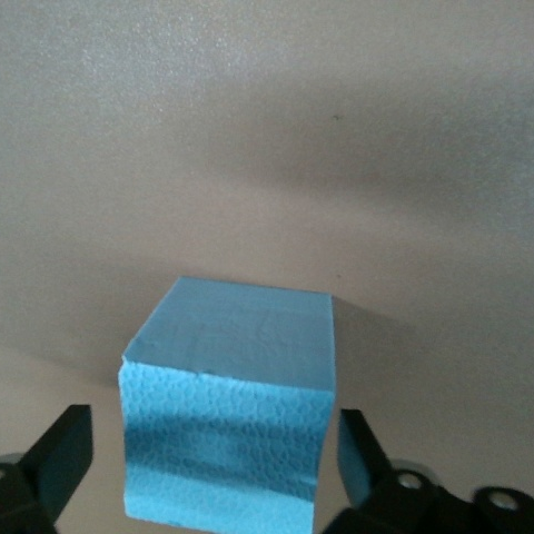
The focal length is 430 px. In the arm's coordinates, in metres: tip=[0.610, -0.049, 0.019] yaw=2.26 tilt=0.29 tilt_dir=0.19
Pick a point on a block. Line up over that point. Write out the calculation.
Block: pixel (229, 368)
Spot straight below the gripper: (215, 434)
Error right in the image ≈ 0.013 m
Error up in the image ≈ 0.053 m
Image right, in the arm's axes = (cos(yaw), sin(yaw)) = (cos(2.26), sin(2.26)) = (-0.636, 0.772)
Image up, in the arm's axes = (-sin(yaw), cos(yaw)) = (-0.772, -0.636)
Move = error right × image right + error up × image up = 0.013 × (-0.636, 0.772) + 0.053 × (-0.772, -0.636) = (-0.049, -0.024) m
Target = tip + move = (0.610, -0.049) + (-0.049, -0.024) = (0.561, -0.073) m
Length of the move = √((-0.049)² + (-0.024)²) = 0.055 m
Already lined up (within 0.02 m)? 0.055 ≥ 0.02, so no
